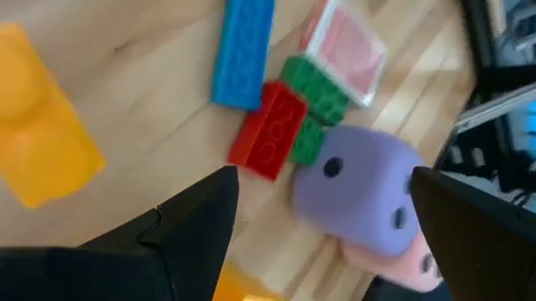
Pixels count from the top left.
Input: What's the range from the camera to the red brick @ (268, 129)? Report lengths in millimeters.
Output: 219 mm.
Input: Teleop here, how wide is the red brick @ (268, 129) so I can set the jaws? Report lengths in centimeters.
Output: 3.7 cm.
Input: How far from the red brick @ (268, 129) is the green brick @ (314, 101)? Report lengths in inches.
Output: 2.0 in.
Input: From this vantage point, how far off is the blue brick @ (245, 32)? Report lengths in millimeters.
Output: 212 mm.
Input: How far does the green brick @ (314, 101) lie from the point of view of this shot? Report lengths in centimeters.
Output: 25.0 cm.
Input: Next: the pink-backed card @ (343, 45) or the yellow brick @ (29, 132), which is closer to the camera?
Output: The yellow brick.
